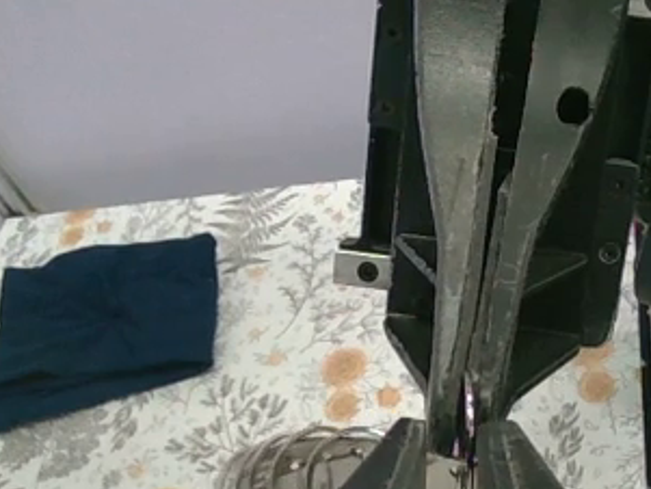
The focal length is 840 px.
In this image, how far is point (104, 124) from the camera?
0.975 m

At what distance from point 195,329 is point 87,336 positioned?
10.4 cm

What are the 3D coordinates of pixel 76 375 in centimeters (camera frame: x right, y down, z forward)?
(-21.6, 11.7, 77.5)

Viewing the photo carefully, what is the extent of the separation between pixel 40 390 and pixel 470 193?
2.246 feet

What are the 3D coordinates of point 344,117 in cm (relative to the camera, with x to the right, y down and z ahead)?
(2.3, -13.0, 90.1)

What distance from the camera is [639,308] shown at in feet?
2.116

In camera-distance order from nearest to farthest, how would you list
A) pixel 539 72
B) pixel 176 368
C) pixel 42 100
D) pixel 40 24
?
pixel 539 72 → pixel 176 368 → pixel 40 24 → pixel 42 100

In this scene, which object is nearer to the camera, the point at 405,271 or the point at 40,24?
the point at 405,271

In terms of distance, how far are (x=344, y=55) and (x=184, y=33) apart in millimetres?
157

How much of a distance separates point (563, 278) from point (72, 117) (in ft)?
2.789

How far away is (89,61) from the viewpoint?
92.2 centimetres

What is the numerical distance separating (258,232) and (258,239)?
0.035ft

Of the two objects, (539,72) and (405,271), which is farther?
(405,271)

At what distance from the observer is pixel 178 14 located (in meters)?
0.861

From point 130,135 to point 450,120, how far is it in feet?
2.738

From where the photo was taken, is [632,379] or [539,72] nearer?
[539,72]

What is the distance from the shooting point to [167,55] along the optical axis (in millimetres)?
897

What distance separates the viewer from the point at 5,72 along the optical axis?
95.4 centimetres

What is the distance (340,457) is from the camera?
2.047 ft

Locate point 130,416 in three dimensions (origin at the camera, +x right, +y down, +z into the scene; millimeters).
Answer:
(-164, 148, 744)

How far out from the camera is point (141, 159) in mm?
999

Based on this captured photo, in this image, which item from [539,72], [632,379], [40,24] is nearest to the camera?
[539,72]

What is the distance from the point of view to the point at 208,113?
0.935 m
